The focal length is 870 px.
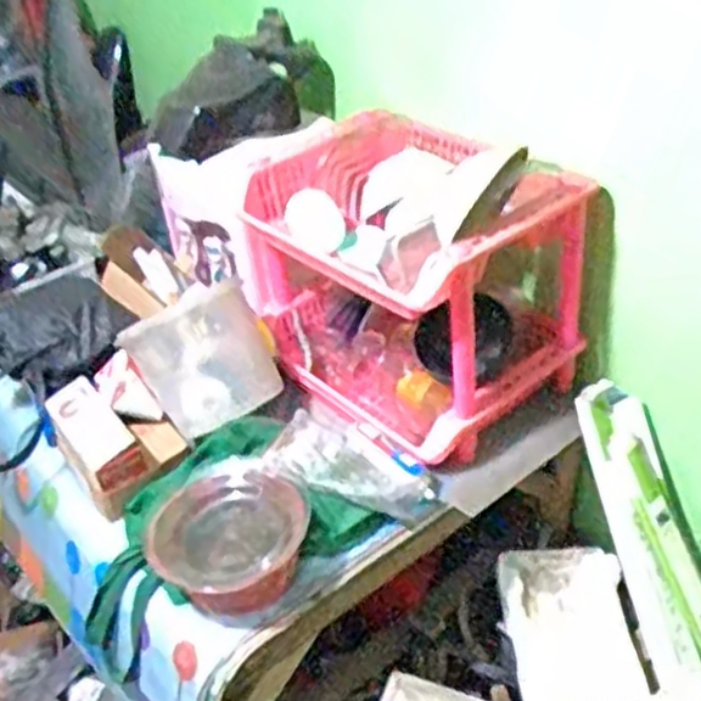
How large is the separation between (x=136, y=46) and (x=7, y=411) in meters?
0.845

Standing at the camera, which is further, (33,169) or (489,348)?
(33,169)

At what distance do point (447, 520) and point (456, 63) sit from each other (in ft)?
2.969

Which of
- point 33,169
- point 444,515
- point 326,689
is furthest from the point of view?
point 33,169

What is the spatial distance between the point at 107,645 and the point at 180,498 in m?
0.253

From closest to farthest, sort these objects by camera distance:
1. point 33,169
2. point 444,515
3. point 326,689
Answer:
point 444,515
point 326,689
point 33,169

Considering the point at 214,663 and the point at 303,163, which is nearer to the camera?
the point at 214,663

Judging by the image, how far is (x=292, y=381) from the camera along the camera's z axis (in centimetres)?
135.0

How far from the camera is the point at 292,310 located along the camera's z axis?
4.766 ft

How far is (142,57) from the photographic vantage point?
1.807 m

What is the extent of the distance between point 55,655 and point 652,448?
3.978ft

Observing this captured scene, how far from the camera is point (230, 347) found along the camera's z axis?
134.1 centimetres

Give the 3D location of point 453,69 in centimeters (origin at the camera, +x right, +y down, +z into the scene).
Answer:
(19.9, -54.4, 168.7)

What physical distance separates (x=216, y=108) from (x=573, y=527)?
93.0cm

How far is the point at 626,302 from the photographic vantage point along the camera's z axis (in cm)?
127.5

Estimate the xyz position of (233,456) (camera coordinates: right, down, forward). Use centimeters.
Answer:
(-15.7, 14.2, 115.6)

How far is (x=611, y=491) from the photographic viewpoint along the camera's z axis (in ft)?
4.220

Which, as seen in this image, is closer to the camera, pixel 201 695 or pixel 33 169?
pixel 201 695

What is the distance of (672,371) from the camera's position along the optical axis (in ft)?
4.119

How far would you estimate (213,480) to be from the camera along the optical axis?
3.756ft

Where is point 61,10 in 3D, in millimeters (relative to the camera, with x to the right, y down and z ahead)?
(-618, -728, 1850)

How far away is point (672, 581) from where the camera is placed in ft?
4.174

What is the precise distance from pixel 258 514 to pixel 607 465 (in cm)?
51.7
